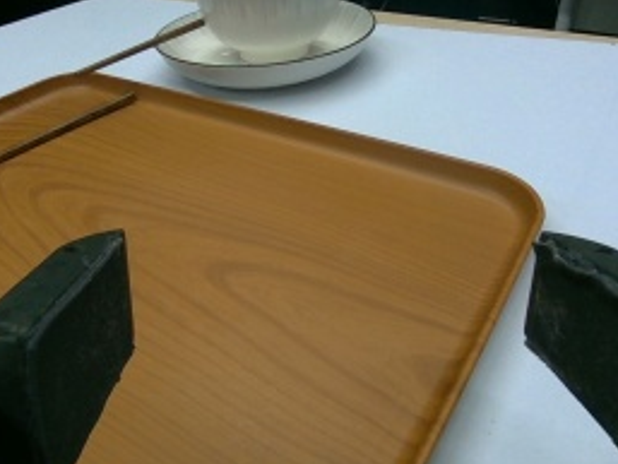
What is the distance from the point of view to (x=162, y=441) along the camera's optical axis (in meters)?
0.169

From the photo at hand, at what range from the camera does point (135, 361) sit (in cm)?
19.5

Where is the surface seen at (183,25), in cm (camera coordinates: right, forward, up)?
(-10.4, 42.8, 17.3)

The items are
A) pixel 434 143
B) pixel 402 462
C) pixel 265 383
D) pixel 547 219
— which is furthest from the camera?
pixel 434 143

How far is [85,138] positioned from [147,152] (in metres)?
0.056

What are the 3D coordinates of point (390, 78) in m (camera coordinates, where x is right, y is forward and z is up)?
(0.062, 0.397, 0.117)

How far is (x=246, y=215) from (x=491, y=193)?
123 millimetres

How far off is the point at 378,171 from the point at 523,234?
8.5 centimetres

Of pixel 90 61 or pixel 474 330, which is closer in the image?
pixel 474 330

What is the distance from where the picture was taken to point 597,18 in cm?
151.0

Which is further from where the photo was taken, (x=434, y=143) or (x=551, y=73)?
(x=551, y=73)

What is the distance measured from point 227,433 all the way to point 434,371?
7.4cm

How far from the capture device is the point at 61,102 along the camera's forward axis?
0.393m

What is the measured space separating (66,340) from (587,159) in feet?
0.966

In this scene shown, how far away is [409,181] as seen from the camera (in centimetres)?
28.1

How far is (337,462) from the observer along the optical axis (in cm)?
16.1

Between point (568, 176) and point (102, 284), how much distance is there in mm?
264

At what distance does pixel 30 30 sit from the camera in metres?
0.572

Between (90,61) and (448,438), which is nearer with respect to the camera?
(448,438)

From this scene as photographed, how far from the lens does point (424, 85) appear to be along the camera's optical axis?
383mm

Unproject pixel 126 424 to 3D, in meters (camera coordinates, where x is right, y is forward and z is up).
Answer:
(-0.062, 0.175, -0.065)

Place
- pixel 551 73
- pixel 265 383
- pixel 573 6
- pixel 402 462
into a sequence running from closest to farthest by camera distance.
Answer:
1. pixel 402 462
2. pixel 265 383
3. pixel 551 73
4. pixel 573 6

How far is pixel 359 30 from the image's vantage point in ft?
1.336
